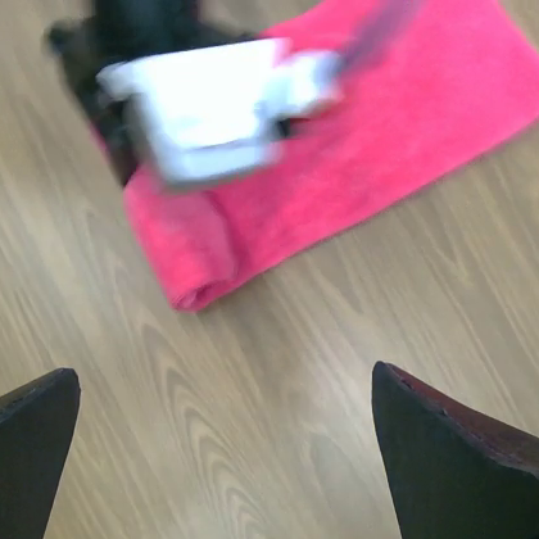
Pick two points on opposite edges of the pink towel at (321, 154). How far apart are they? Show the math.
True size ≈ 28.7 cm
Edge pixels: (148, 257), (521, 37)
Apparent size = √((521 - 148)² + (257 - 37)²) = 433 px
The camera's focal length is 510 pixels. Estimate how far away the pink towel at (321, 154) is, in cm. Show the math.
Distance = focal length × true size / apparent size = 510 × 28.7 / 433 = 33.8 cm
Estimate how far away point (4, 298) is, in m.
0.348
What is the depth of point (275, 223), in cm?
33.9
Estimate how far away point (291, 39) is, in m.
0.341
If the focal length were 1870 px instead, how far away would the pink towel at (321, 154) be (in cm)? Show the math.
Distance = focal length × true size / apparent size = 1870 × 28.7 / 433 = 123.9 cm
